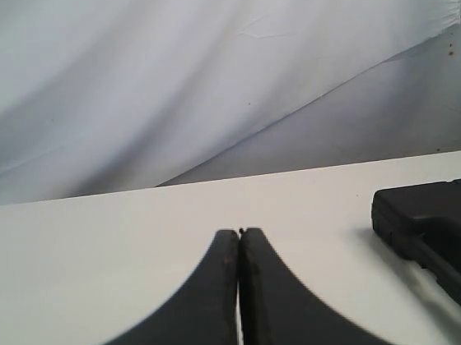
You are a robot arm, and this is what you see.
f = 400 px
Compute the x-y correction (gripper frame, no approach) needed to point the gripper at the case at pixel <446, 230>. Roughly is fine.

In the gripper frame, pointing the fingers straight at the case at pixel <446, 230> calls for a shift of 224 mm right and 146 mm down.

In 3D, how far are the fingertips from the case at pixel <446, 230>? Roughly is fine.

The case at pixel <446, 230> sits 392 mm from the gripper's fingertips.

